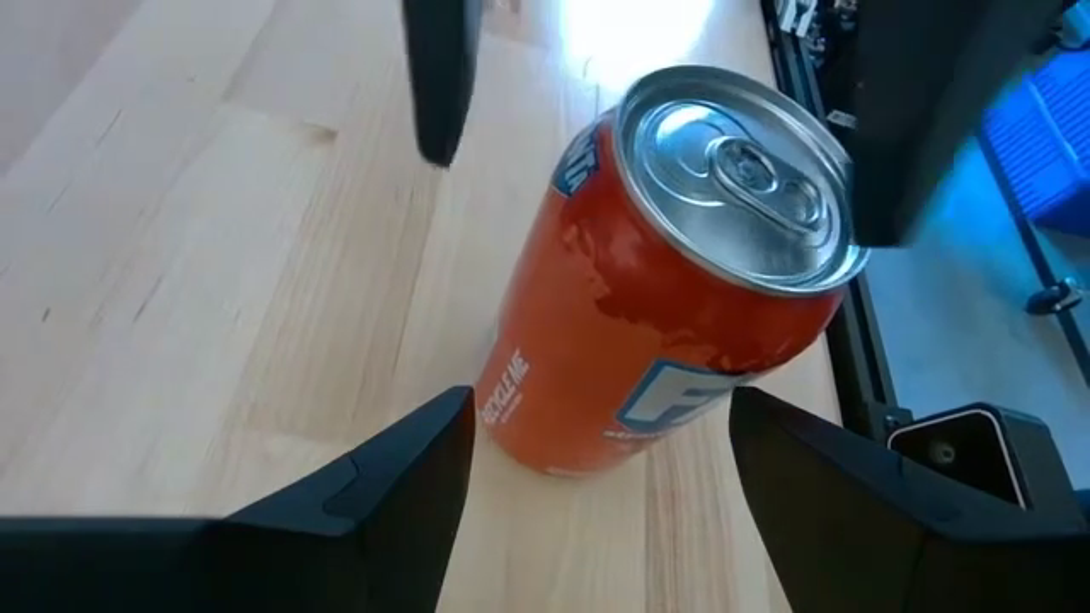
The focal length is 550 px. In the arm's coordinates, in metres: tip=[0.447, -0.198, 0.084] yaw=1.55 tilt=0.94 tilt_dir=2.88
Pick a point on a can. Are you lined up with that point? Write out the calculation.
Can: pixel (690, 257)
Where the gripper would land, going straight down: (499, 505)
Offset right in the picture: about 0.005 m
Offset up in the picture: about 0.016 m
Picture right, in the arm's axes = (cos(yaw), sin(yaw)) = (cos(1.55), sin(1.55)) = (0.021, 1.000)
Picture up, in the arm's axes = (-sin(yaw), cos(yaw)) = (-1.000, 0.021)
Move = offset right * picture right + offset up * picture up = 0.005 * (0.021, 1.000) + 0.016 * (-1.000, 0.021) = (-0.016, 0.005) m
Goal = tip + move = (0.447, -0.198) + (-0.016, 0.005) = (0.431, -0.193) m
Distance to move = sqrt((-0.016)^2 + 0.005^2) = 0.017 m
Lined up (within 0.02 m)? 0.017 < 0.02, so yes
